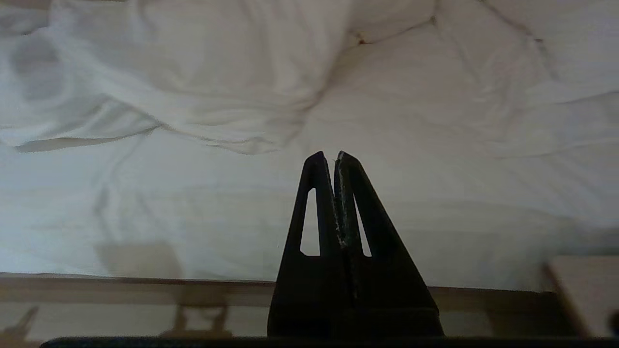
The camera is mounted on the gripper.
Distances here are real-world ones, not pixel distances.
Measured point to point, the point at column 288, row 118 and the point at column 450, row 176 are 11in apart.
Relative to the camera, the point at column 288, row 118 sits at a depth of 21in.
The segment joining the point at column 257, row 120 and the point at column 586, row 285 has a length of 21in.
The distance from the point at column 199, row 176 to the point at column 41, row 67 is 11in.
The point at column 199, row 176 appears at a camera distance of 19in.
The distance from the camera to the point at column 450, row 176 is 19in.
